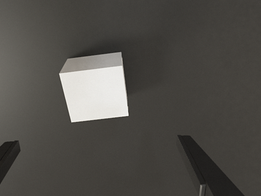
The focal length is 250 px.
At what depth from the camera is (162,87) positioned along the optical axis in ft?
0.750

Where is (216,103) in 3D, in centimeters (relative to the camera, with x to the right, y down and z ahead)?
(8.1, 0.5, 23.9)

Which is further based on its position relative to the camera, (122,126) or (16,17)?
(122,126)

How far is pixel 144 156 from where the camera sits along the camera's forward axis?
0.264 m

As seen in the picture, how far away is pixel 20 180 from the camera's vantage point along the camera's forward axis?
0.890ft

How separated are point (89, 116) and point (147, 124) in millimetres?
70

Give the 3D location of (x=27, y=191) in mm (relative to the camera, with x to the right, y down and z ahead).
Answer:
(-118, 108, 280)

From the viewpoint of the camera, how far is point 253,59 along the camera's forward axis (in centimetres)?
22.1

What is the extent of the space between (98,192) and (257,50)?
0.720ft

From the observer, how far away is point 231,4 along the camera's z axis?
0.199 m

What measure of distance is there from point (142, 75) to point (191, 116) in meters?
0.065

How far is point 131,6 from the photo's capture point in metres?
0.196

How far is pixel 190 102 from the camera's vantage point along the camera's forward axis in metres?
0.238

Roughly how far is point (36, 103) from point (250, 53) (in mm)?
196

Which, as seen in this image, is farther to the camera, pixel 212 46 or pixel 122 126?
pixel 122 126

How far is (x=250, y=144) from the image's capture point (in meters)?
0.263

